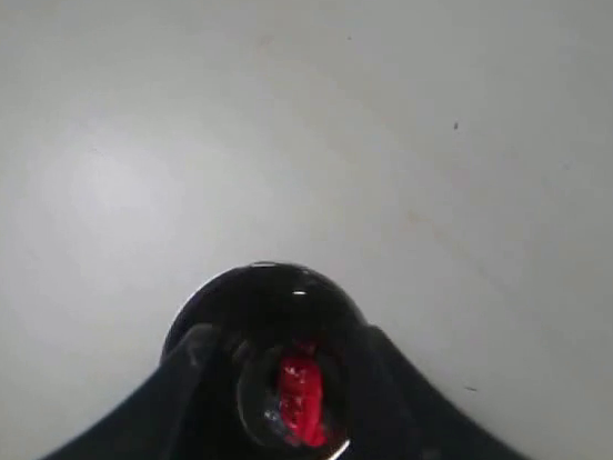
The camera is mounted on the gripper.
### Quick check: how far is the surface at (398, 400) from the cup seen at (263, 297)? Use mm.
roughly 98 mm

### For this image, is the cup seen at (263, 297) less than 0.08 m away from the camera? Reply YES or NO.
NO

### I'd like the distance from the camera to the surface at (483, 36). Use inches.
It's about 11.4 in away.

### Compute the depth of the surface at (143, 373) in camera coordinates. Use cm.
Maybe 23.8 cm.

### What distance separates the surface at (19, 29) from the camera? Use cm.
It's roughly 33.5 cm from the lens.

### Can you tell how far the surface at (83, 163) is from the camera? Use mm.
I'd say 287 mm.

